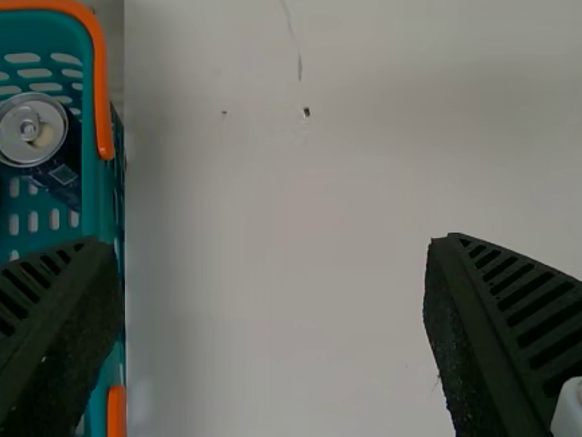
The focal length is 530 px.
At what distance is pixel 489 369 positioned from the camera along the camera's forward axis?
0.080 meters

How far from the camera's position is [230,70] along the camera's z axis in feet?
1.231

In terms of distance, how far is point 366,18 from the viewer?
15.09 inches

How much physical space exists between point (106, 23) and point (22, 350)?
527 mm

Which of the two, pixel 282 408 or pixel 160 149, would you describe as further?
pixel 160 149

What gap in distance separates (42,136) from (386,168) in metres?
0.232

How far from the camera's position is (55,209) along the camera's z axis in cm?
49.8

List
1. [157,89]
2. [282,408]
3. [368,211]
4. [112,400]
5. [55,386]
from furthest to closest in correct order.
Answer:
[157,89], [368,211], [282,408], [112,400], [55,386]

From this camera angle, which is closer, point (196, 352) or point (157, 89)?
point (196, 352)

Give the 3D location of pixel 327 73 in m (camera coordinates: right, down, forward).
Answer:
(0.026, -0.104, 0.373)

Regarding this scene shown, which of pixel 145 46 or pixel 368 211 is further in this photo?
pixel 145 46

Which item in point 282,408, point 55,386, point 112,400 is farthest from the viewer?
point 282,408

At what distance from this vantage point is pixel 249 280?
0.339m

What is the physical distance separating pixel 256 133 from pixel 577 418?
1.037 feet

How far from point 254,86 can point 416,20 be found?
130mm

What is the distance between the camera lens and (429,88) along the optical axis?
36.9 cm

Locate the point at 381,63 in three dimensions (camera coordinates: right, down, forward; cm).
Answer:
(6.5, -11.2, 37.4)

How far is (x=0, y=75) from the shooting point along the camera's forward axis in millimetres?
401

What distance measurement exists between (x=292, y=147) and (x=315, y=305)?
108mm

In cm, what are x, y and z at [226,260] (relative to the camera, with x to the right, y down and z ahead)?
(-4.2, 2.7, 34.3)

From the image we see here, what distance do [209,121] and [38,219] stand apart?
232 mm

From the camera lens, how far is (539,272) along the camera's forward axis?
0.098 m

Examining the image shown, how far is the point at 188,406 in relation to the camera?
1.056 feet
